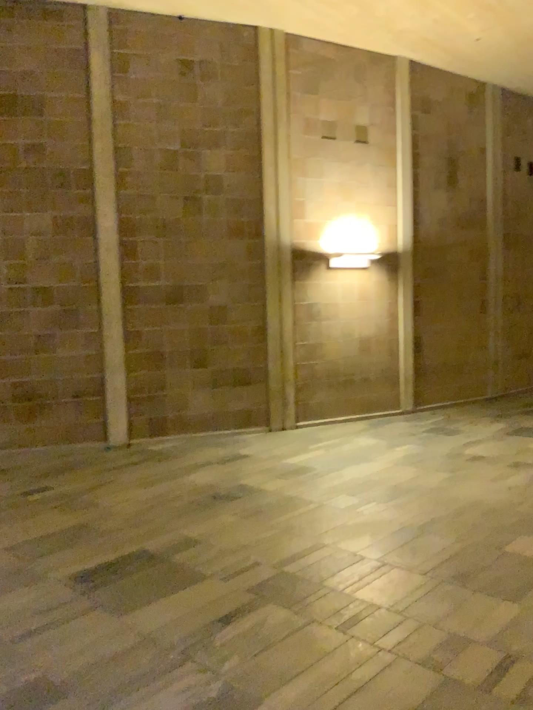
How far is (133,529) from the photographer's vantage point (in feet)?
13.1

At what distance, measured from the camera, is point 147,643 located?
261 centimetres

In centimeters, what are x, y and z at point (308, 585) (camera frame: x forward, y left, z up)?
(312, -23, -125)

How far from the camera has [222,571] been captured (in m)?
3.32

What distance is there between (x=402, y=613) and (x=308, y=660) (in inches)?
23.1

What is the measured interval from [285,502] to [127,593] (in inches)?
64.1

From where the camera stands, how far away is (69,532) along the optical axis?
3943mm

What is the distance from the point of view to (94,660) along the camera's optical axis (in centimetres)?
250

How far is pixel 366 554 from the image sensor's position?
347 cm

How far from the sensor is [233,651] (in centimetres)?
253

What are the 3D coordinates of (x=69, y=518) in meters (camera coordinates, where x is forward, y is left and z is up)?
(4.20, 1.39, -1.22)

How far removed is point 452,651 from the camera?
248 centimetres

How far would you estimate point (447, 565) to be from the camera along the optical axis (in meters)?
3.29

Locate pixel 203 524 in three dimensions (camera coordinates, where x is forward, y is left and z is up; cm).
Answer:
(405, 43, -121)
